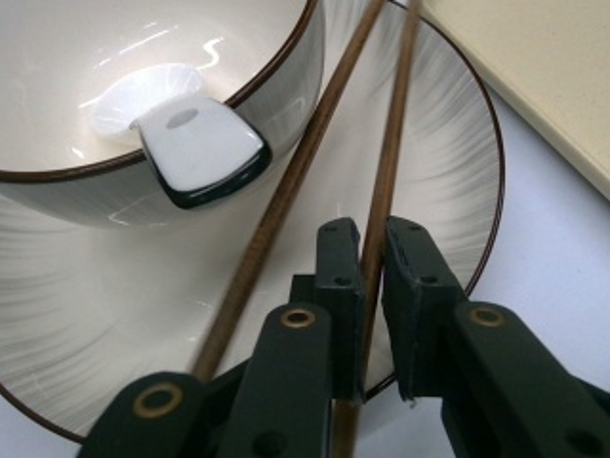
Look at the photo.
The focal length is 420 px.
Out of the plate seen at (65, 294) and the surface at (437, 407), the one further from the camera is the plate seen at (65, 294).
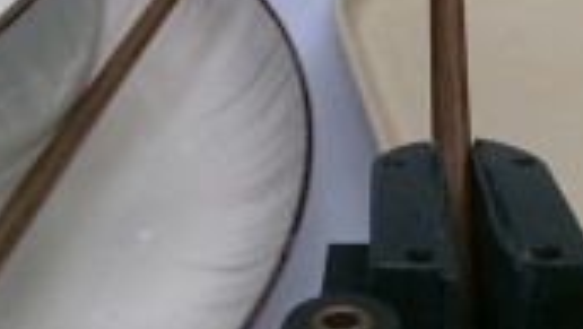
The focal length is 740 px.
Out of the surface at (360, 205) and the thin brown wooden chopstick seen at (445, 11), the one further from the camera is the surface at (360, 205).
